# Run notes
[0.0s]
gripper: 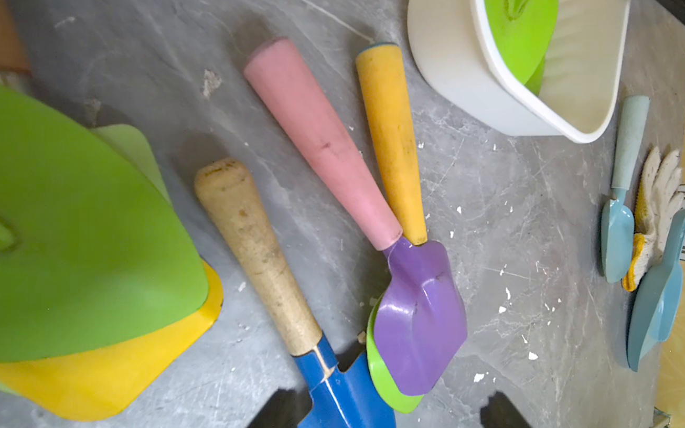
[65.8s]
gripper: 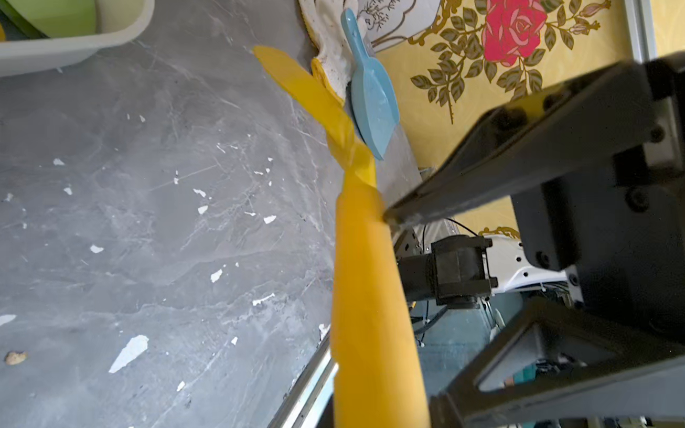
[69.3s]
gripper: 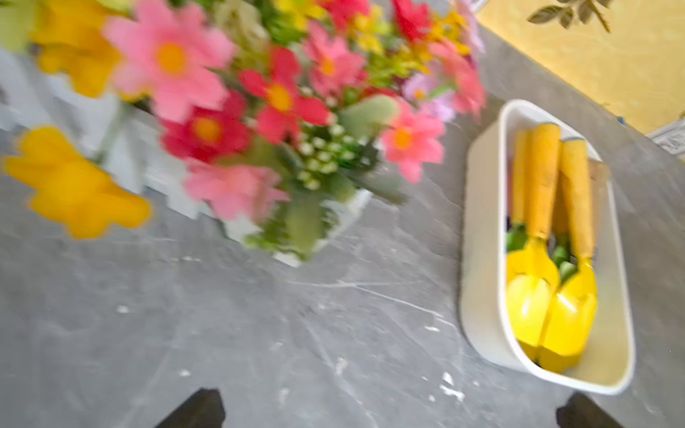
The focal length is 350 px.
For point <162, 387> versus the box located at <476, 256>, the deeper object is the box located at <476, 256>.
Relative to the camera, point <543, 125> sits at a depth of 30cm.
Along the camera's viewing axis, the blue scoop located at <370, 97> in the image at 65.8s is 53cm out.
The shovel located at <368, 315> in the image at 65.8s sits 9cm from the camera.
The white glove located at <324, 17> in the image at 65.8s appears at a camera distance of 51cm.
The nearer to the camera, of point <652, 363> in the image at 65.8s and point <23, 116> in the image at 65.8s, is point <652, 363> in the image at 65.8s.
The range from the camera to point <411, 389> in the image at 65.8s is 8cm.
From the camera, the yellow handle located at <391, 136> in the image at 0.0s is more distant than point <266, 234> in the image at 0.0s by 3cm.
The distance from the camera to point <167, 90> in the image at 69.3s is 11cm.
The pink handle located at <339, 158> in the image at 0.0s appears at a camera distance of 16cm.
